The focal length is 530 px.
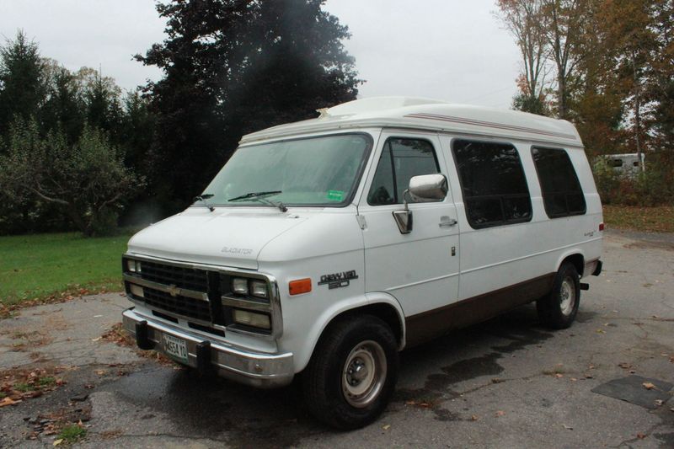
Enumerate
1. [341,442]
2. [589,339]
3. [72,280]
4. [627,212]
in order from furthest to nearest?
[627,212] → [72,280] → [589,339] → [341,442]

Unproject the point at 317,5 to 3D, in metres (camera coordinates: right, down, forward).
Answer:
(-0.89, -9.85, 23.77)

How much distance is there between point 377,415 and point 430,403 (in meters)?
0.53

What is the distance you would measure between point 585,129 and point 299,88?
616 inches

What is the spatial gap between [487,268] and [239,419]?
2638 mm

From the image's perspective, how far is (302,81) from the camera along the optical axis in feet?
74.6

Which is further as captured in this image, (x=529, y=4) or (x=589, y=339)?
(x=529, y=4)

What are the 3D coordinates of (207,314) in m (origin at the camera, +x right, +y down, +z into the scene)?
(-0.92, 0.64, 3.75)

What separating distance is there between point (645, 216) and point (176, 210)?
2172 centimetres

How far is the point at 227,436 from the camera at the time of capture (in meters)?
3.82

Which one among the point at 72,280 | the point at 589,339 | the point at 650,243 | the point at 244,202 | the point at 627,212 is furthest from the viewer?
the point at 627,212

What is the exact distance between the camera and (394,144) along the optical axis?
4352 mm

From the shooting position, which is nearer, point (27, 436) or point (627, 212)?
point (27, 436)

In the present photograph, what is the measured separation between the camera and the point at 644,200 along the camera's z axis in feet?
73.5

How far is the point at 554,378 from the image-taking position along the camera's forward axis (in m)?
4.86

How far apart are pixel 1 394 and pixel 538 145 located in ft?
19.7

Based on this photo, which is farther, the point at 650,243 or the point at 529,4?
the point at 529,4

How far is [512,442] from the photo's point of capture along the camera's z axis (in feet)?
12.0

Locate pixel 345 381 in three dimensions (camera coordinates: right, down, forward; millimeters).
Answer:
(64, 1136, 3832)

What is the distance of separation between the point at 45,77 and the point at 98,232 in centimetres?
1477

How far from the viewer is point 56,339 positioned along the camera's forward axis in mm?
6418

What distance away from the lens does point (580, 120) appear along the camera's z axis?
28.9 metres

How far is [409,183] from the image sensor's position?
4102 mm
